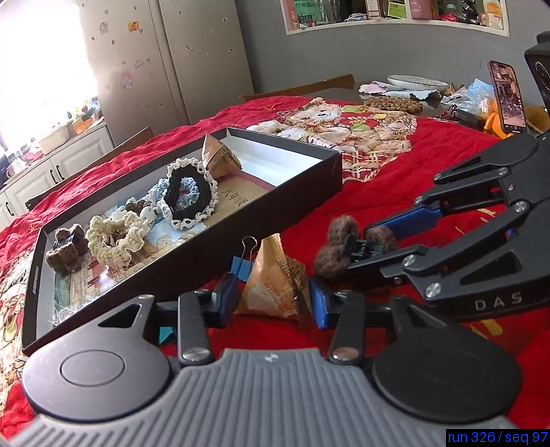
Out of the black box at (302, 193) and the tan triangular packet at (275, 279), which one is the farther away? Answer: the black box
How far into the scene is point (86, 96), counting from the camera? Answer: 1339 mm
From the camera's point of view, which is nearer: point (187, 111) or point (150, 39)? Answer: point (150, 39)
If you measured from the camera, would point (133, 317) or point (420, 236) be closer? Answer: point (133, 317)
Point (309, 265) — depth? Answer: 179 mm
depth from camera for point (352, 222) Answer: 163 mm
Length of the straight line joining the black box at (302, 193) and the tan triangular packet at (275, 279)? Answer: 93 mm
